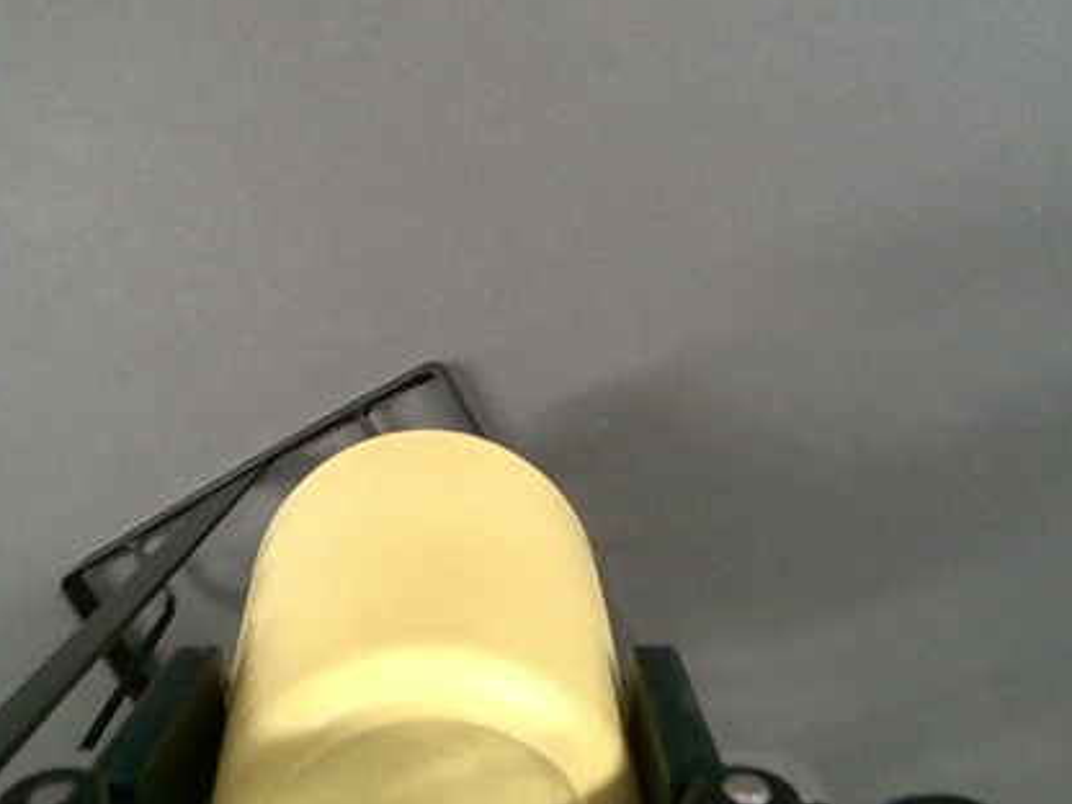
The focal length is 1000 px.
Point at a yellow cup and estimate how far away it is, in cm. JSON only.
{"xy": [426, 794], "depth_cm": 12.4}
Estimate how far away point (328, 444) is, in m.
0.30
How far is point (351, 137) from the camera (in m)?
0.29
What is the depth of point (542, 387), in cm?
29.5
